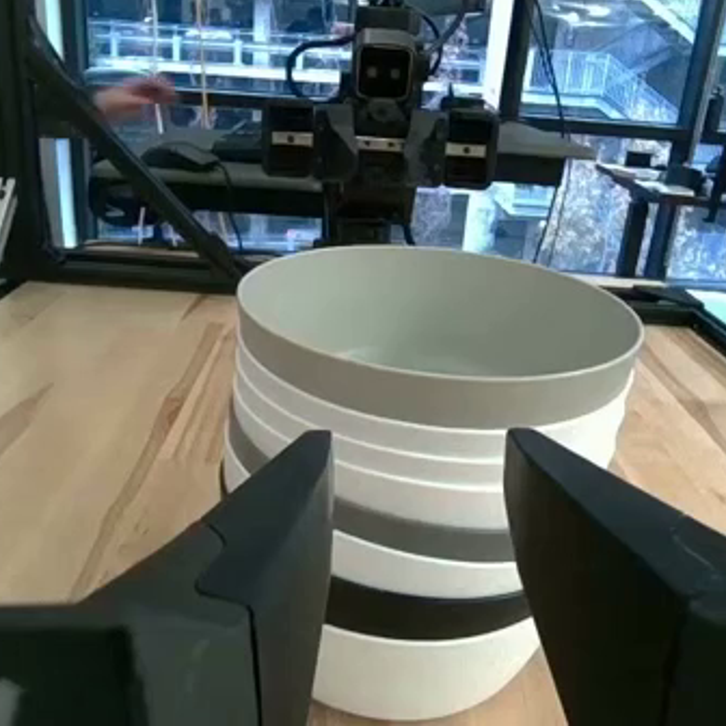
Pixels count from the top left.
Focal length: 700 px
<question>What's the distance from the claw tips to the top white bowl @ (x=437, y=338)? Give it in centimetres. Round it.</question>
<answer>I'd put it at 24 centimetres.</answer>
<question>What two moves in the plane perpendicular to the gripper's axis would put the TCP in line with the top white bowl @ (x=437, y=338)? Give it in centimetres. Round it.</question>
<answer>Go 3 centimetres to the right and 6 centimetres down.</answer>
